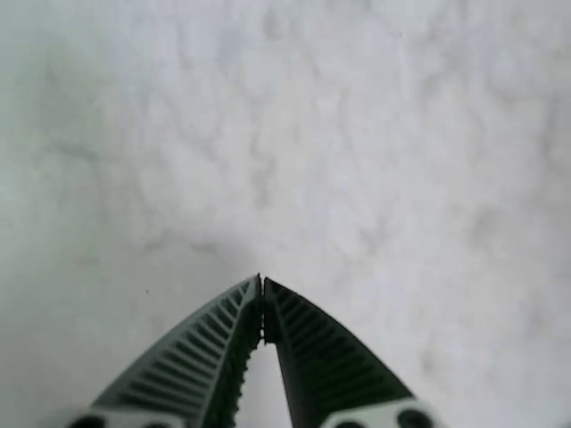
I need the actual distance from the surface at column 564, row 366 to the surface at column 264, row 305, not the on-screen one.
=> 10.3 centimetres.
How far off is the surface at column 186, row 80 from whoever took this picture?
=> 14.9 centimetres.
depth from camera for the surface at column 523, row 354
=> 13.6 centimetres.
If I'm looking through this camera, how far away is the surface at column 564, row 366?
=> 13.4 centimetres.
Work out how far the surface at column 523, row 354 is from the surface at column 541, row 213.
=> 4.8 centimetres.
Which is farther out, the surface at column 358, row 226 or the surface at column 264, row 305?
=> The surface at column 358, row 226.
